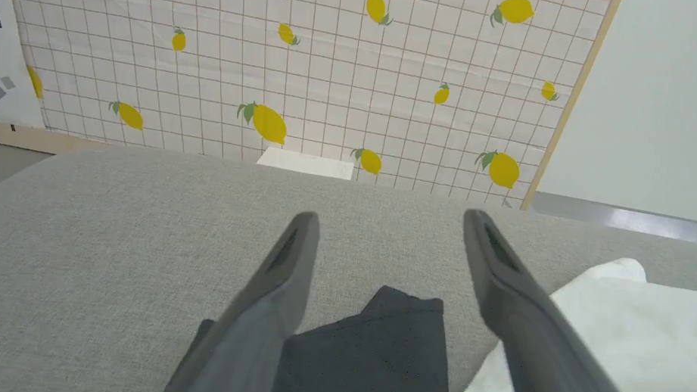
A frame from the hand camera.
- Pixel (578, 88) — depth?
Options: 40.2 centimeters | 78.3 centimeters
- 78.3 centimeters
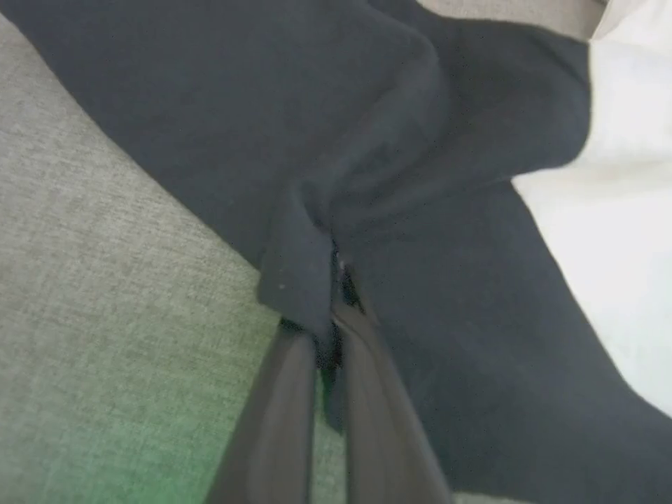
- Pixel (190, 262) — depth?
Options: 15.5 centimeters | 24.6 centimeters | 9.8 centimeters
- 9.8 centimeters
